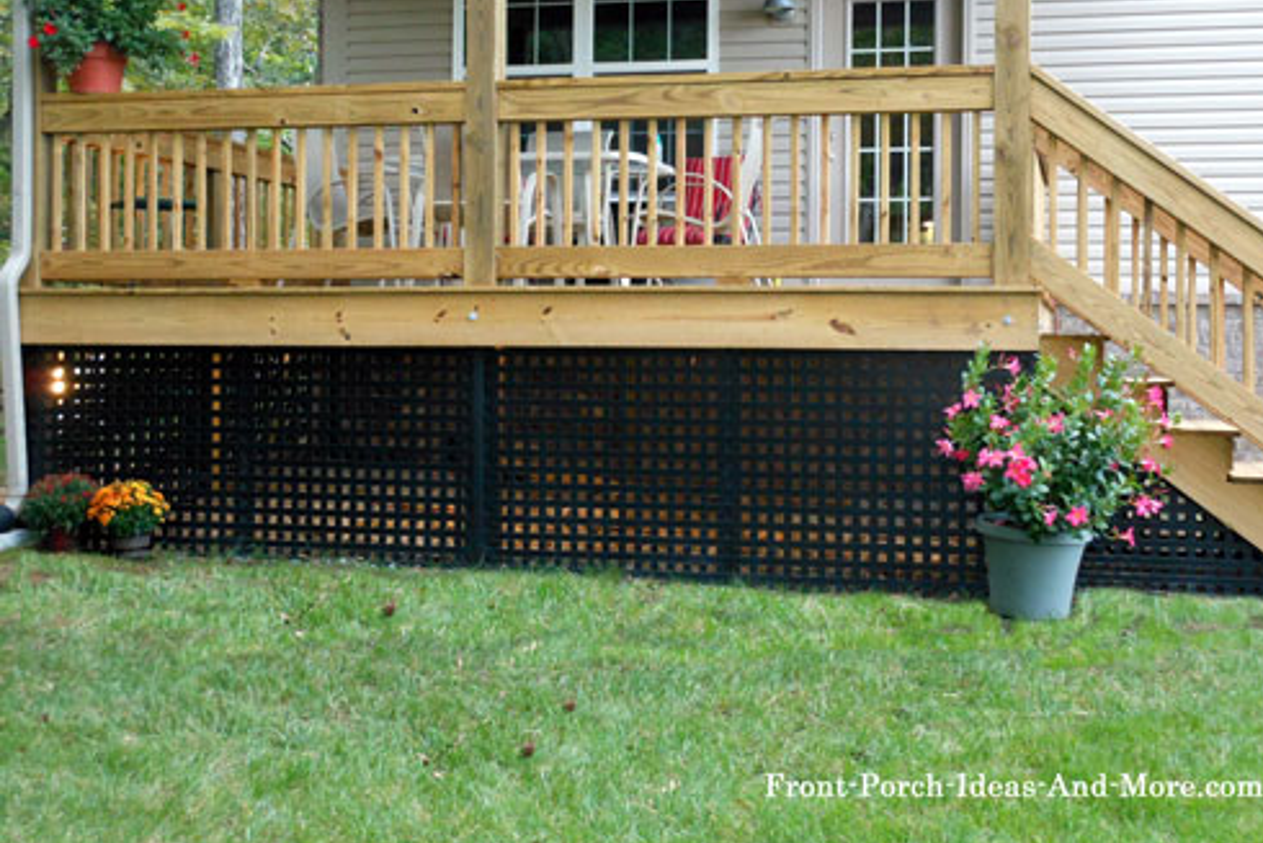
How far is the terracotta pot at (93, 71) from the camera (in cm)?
519.9
